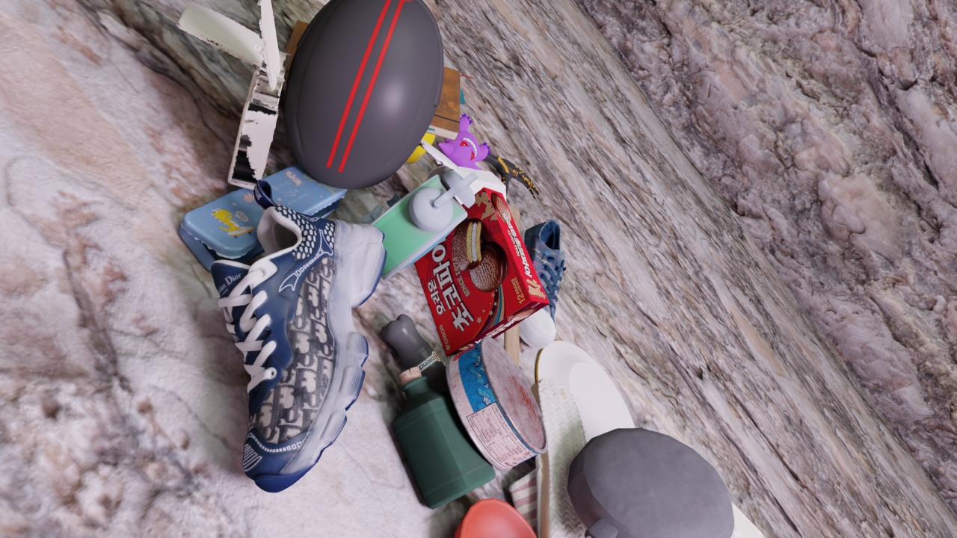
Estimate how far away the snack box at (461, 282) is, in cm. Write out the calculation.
Edge pixels: (477, 191), (528, 316)
True size across the view ≈ 15.9 cm
Size in the image = √((528 − 477)² + (316 − 191)²) = 135 px
Focal length ≈ 690 px
Distance from the camera = focal length × true size / size in the image = 690 × 15.9 / 135 = 81.3 cm
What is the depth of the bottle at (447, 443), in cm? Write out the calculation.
Edge pixels: (404, 384), (465, 495)
True size across the view ≈ 12.4 cm
Size in the image = √((465 − 404)² + (495 − 384)²) = 127 px
Distance from the camera = focal length × true size / size in the image = 690 × 12.4 / 127 = 67.4 cm
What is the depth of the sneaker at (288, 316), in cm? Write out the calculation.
Edge pixels: (312, 216), (263, 490)
True size across the view ≈ 23.0 cm
Size in the image = √((312 − 263)² + (490 − 216)²) = 278 px
Distance from the camera = focal length × true size / size in the image = 690 × 23.0 / 278 = 57.1 cm
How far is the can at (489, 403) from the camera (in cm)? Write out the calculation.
Edge pixels: (468, 349), (525, 461)
True size across the view ≈ 12.8 cm
Size in the image = √((525 − 468)² + (461 − 349)²) = 126 px
Distance from the camera = focal length × true size / size in the image = 690 × 12.8 / 126 = 70.1 cm
